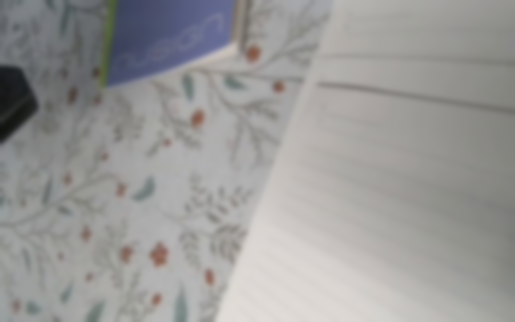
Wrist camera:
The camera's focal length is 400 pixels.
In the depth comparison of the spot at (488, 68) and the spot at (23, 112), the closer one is the spot at (488, 68).
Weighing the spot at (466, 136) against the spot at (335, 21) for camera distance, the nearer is the spot at (466, 136).
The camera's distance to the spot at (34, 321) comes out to 34.2 cm.
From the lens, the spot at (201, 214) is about 26.4 cm away.
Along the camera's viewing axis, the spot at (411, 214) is 19.2 cm out.
